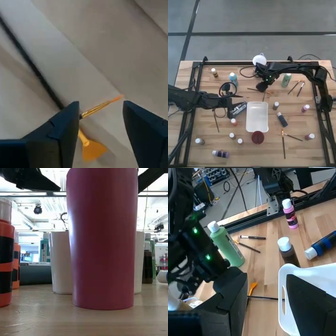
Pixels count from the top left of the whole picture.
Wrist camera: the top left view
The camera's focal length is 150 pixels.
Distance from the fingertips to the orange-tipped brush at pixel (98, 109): 1.0 in.
